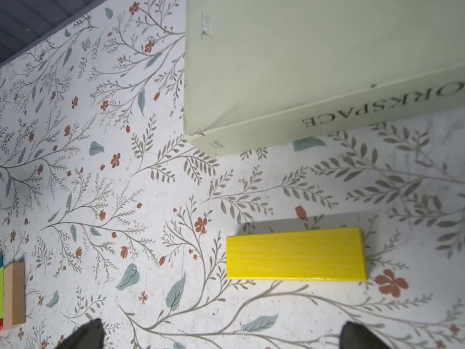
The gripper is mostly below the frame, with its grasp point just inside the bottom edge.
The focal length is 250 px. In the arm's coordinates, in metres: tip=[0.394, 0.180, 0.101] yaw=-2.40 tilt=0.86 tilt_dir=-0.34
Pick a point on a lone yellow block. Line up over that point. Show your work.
Lone yellow block: pixel (294, 254)
Going straight down, the gripper lands at: (289, 307)
Offset right in the image: about 0.009 m
Offset up in the image: about 0.032 m
Image right, in the arm's axes = (cos(yaw), sin(yaw)) = (cos(-2.40), sin(-2.40)) = (-0.737, -0.675)
Image up, in the arm's axes = (-sin(yaw), cos(yaw)) = (0.675, -0.737)
Move = offset right * image right + offset up * image up = 0.009 * (-0.737, -0.675) + 0.032 * (0.675, -0.737) = (0.015, -0.030) m
Target = tip + move = (0.394, 0.180) + (0.015, -0.030) = (0.409, 0.150) m
Distance to move = sqrt(0.015^2 + (-0.030)^2) = 0.034 m
Already lined up (within 0.02 m)? 0.034 >= 0.02, so no
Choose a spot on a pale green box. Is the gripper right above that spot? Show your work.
Pale green box: pixel (305, 50)
Going straight down, the gripper lands at: (289, 307)
Offset right in the image: about 0.030 m
Offset up in the image: about 0.145 m
Image right, in the arm's axes = (cos(yaw), sin(yaw)) = (cos(-2.40), sin(-2.40)) = (-0.737, -0.675)
Image up, in the arm's axes = (-sin(yaw), cos(yaw)) = (0.675, -0.737)
Move = offset right * image right + offset up * image up = 0.030 * (-0.737, -0.675) + 0.145 * (0.675, -0.737) = (0.076, -0.127) m
Target = tip + move = (0.394, 0.180) + (0.076, -0.127) = (0.470, 0.053) m
Distance to move = sqrt(0.076^2 + (-0.127)^2) = 0.148 m
Lined up (within 0.02 m)? 0.148 >= 0.02, so no
